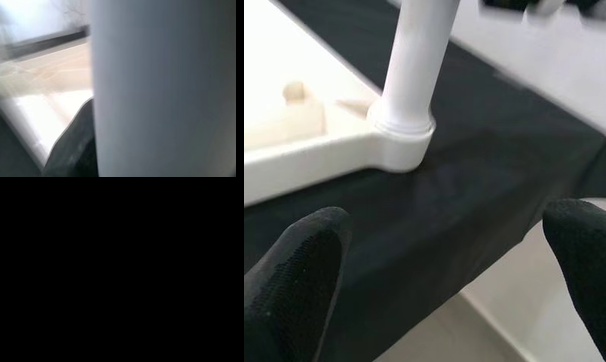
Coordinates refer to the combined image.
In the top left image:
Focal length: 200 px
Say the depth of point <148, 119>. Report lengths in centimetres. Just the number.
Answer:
5.3
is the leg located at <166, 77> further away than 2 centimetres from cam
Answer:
yes
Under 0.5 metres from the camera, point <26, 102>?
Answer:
yes
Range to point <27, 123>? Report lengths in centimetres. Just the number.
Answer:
23.1
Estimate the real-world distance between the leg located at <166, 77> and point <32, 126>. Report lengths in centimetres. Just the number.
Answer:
21.8
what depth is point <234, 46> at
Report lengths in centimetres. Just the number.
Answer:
4.0
